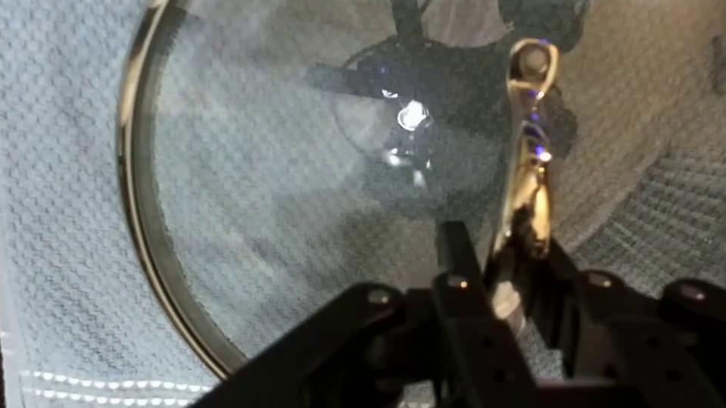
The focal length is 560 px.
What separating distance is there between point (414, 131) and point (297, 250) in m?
0.067

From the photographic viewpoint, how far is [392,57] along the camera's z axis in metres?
0.197

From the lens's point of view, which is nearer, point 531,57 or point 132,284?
point 531,57

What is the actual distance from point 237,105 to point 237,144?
0.57 inches

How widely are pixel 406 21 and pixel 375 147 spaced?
46mm

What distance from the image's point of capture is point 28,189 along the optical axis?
0.727 feet

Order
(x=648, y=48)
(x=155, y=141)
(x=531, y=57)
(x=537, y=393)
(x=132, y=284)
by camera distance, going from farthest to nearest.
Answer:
(x=132, y=284), (x=155, y=141), (x=648, y=48), (x=531, y=57), (x=537, y=393)

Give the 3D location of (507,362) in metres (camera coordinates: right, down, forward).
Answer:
(0.024, 0.027, 0.092)

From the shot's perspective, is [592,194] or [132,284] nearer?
[592,194]

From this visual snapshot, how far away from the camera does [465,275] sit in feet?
0.431

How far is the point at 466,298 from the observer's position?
0.120 metres

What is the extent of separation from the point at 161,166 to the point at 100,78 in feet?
0.122

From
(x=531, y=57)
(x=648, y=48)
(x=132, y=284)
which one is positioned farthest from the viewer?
(x=132, y=284)

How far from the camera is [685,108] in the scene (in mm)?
196

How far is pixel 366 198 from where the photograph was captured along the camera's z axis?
0.707ft

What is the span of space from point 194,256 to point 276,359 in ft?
0.448

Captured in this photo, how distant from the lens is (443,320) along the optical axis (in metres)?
0.109

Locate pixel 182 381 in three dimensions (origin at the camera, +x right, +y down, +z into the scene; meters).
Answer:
(-0.078, 0.077, 0.245)

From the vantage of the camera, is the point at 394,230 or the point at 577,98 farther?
the point at 394,230

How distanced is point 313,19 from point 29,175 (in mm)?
125

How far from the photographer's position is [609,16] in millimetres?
188

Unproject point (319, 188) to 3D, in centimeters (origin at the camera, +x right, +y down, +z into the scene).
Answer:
(-1.7, -0.6, 21.5)

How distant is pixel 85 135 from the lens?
0.215m
